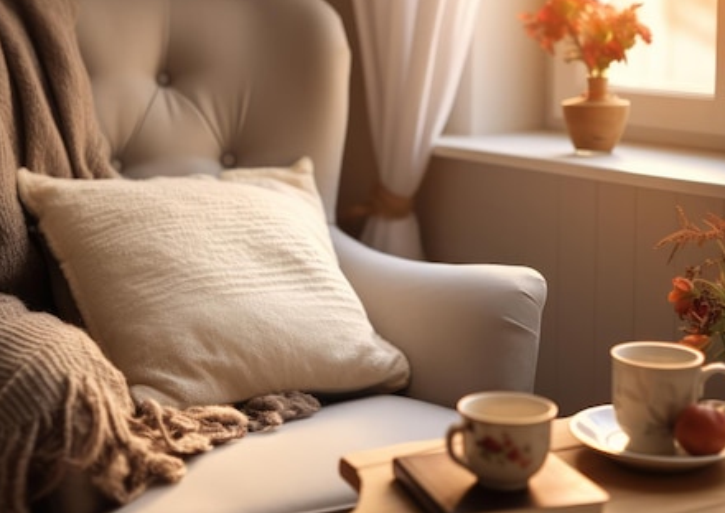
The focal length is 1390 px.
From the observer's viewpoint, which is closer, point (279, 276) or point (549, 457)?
point (549, 457)

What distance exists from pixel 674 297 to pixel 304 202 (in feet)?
2.26

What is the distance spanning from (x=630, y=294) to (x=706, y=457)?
766mm

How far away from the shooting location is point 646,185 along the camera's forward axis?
2.05m

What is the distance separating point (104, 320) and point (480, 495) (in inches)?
28.7

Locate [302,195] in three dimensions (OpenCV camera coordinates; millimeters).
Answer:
(-93, -94, 2147)

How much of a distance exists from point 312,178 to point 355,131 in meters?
0.50

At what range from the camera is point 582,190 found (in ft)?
7.16

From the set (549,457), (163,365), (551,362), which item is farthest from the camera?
(551,362)

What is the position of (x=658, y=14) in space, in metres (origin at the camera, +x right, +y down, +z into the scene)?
(0.51, -0.42, 2.38)

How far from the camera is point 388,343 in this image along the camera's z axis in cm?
197

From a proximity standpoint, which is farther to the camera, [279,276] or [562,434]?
[279,276]

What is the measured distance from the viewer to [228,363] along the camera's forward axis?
5.92ft

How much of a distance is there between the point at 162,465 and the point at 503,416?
1.51 ft

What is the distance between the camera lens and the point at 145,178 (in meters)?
2.20

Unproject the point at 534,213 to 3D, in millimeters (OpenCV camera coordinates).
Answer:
(284, -71, 2283)

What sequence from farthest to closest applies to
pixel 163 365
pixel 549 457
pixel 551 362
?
pixel 551 362 → pixel 163 365 → pixel 549 457

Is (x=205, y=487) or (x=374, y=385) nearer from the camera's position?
(x=205, y=487)

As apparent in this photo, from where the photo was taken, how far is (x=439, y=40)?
2.35 meters

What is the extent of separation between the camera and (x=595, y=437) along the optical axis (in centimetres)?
145

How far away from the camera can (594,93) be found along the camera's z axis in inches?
87.3

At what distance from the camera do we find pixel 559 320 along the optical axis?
2.25m

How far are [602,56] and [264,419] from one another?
0.82m
